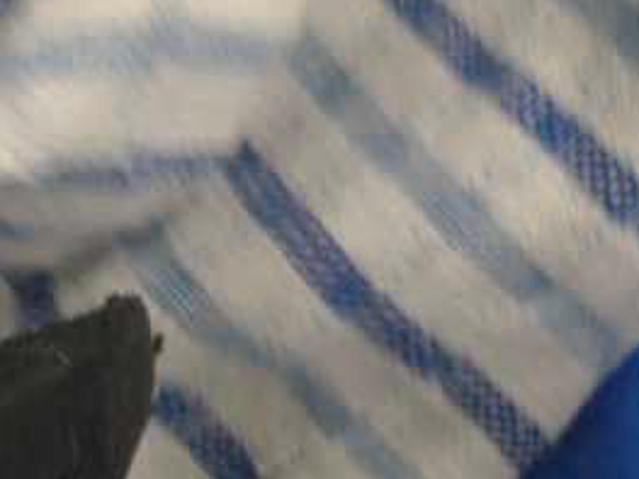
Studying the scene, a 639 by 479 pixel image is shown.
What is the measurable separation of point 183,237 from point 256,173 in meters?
0.011

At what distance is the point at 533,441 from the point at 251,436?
3.3 centimetres

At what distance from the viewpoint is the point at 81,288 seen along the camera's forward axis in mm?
180

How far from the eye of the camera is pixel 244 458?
0.180 m

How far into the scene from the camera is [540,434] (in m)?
0.175

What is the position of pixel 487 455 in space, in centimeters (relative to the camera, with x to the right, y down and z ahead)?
(1.9, 2.5, 17.5)

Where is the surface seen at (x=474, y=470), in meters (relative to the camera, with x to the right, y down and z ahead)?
(0.018, 0.026, 0.175)

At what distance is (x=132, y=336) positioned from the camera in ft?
0.531

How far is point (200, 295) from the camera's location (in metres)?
0.178

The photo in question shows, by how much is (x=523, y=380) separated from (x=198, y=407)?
0.038 metres

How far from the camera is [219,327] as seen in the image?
17.8cm

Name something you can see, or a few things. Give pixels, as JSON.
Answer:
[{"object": "towel", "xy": [377, 71]}]

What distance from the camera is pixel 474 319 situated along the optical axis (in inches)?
6.85

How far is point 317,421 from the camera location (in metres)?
0.179
